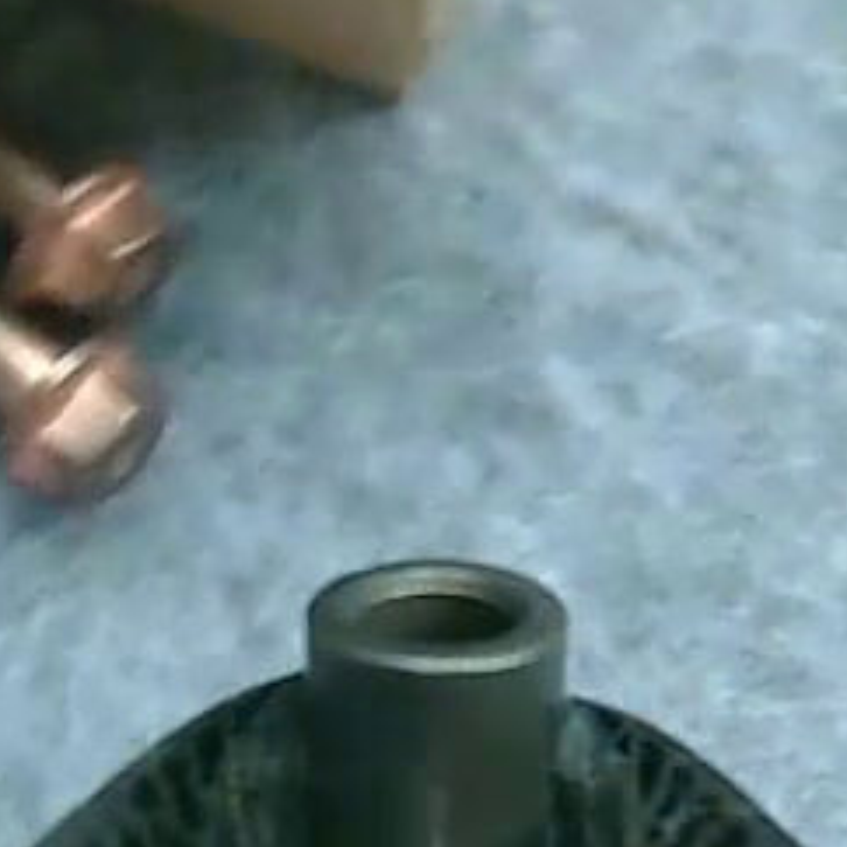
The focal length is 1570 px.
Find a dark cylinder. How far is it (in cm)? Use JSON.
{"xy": [432, 694], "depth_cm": 10.1}
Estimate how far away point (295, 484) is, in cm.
17.9
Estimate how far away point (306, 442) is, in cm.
18.0
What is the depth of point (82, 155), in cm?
18.1
